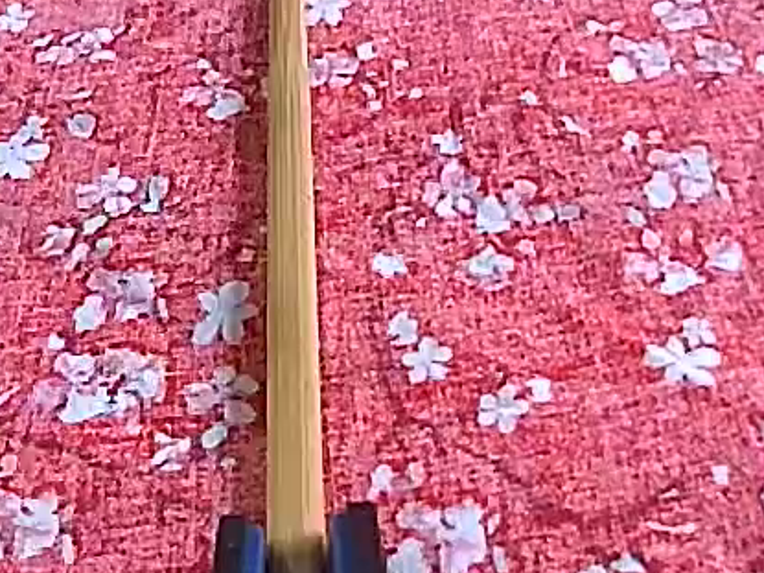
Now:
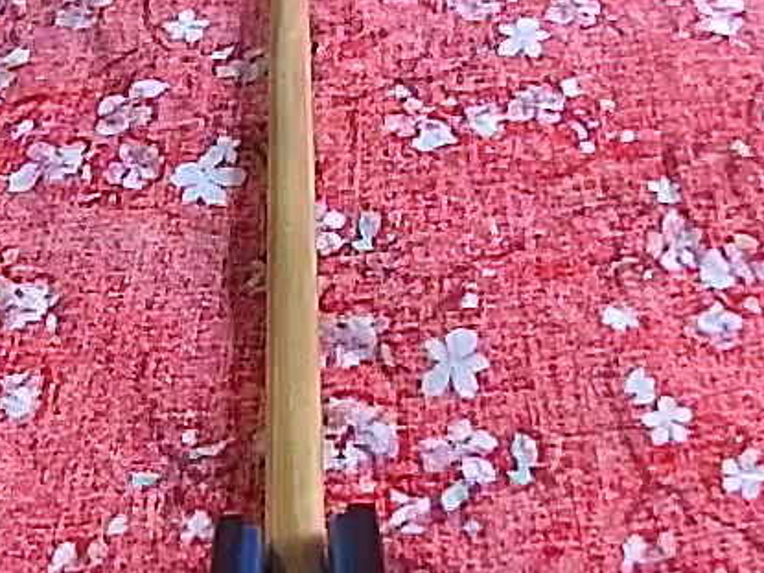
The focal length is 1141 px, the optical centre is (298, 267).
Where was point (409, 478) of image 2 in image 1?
[172, 420]
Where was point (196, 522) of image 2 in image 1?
out of view
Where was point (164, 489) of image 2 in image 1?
out of view
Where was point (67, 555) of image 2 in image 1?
out of view
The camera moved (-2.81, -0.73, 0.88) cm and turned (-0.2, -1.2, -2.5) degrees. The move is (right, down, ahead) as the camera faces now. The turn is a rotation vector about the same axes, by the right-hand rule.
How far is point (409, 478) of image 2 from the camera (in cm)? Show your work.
Match in image 1: (172, 420)
Lens distortion: small
Without the rotation = (172, 420) rotated by (0.2, 1.2, 2.5) degrees = (190, 411)
Disparity in x = 190 - 409 = -219 px
Pixels from centre = 190 - 298 = -108 px
Depth = (focal length × move right - pixels from centre × move ahead) / disparity = (1141 × (-2.81) - (-108) × 0.88) / (-219) = (-3206.21 - (-95.04)) / (-219) = -3111.17 / (-219) = 14.2 cm
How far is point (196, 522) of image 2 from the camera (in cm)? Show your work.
Match in image 1: out of view, so can't triangulate
Estimated depth ≈ 13.8 cm
